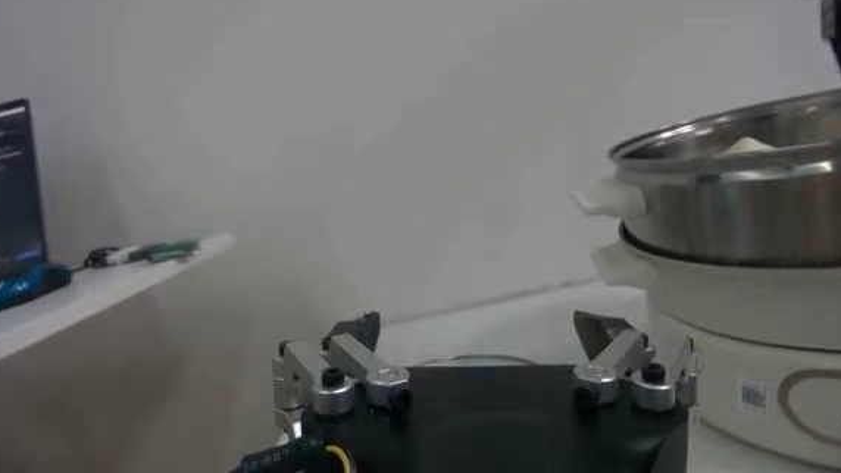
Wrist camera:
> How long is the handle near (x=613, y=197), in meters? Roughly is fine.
0.06 m.
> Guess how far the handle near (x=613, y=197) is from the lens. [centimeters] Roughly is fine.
36 cm.
